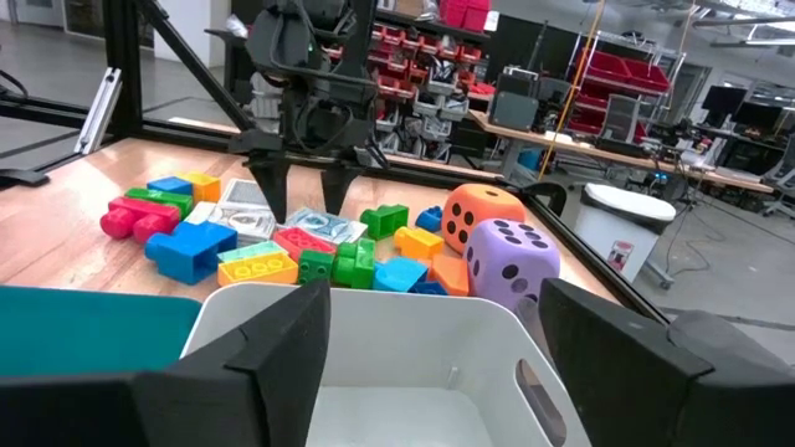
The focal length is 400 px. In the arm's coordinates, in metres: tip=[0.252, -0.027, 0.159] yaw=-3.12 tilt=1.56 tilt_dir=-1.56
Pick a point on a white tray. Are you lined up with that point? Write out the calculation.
White tray: pixel (386, 360)
Going straight down, the gripper lands: below the image
Error right in the image ~ 0.009 m
Error up in the image ~ 0.134 m
Image right, in the arm's axes = (cos(yaw), sin(yaw)) = (cos(-3.12), sin(-3.12)) = (-1.000, -0.022)
Image up, in the arm's axes = (-sin(yaw), cos(yaw)) = (0.022, -1.000)
Move = error right * image right + error up * image up = 0.009 * (-1.000, -0.022) + 0.134 * (0.022, -1.000) = (-0.006, -0.134) m
Target = tip + move = (0.252, -0.027) + (-0.006, -0.134) = (0.246, -0.161) m
Length of the move = sqrt((-0.006)**2 + (-0.134)**2) = 0.134 m
Lined up (within 0.02 m)? 0.134 >= 0.02, so no
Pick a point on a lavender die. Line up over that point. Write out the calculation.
Lavender die: pixel (516, 260)
Going straight down, the gripper lands: below the image
Error right in the image ~ 0.121 m
Error up in the image ~ 0.248 m
Image right, in the arm's axes = (cos(yaw), sin(yaw)) = (cos(-3.12), sin(-3.12)) = (-1.000, -0.022)
Image up, in the arm's axes = (-sin(yaw), cos(yaw)) = (0.022, -1.000)
Move = error right * image right + error up * image up = 0.121 * (-1.000, -0.022) + 0.248 * (0.022, -1.000) = (-0.116, -0.251) m
Target = tip + move = (0.252, -0.027) + (-0.116, -0.251) = (0.136, -0.278) m
Length of the move = sqrt((-0.116)**2 + (-0.251)**2) = 0.277 m
Lined up to begin with (within 0.02 m)? 0.277 >= 0.02, so no
